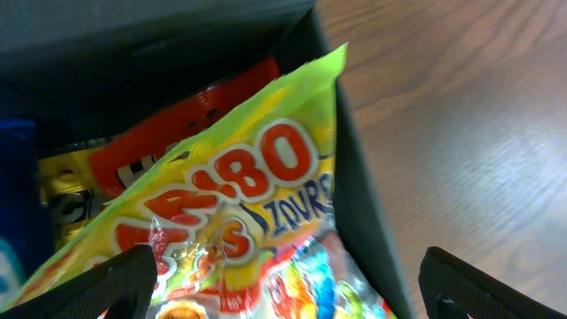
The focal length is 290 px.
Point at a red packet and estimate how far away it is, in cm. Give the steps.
Position in the image: (120, 162)
Edges: (97, 180), (241, 73)
Size in the image = √((241 − 97)² + (180 − 73)²) = 179 px
Real size ≈ 8.3 cm
Distance = focal length × real size / size in the image = 290 × 8.3 / 179 = 13.4 cm
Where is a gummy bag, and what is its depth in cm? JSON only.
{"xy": [227, 204], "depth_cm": 11.1}
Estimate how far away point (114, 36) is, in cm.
9.6
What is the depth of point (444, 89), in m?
0.252
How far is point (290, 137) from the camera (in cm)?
11.2
